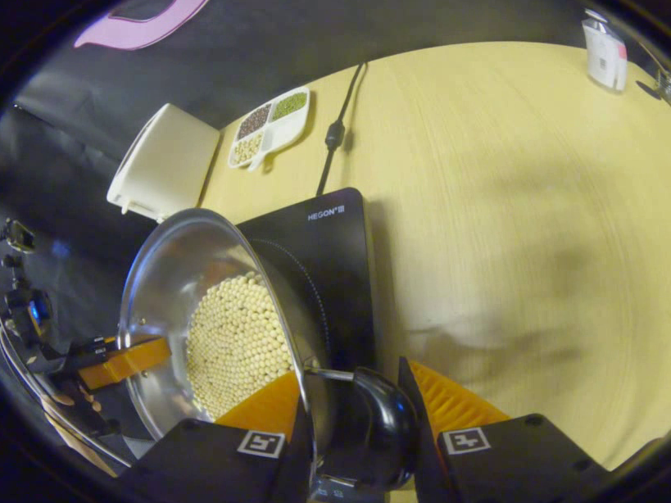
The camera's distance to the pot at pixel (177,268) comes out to 25.6cm.
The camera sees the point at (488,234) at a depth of 18.9cm.
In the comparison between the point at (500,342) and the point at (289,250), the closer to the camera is the point at (500,342).
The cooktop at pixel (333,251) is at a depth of 19.3cm.
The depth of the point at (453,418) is 7.4cm.
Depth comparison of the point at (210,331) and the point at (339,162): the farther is the point at (339,162).
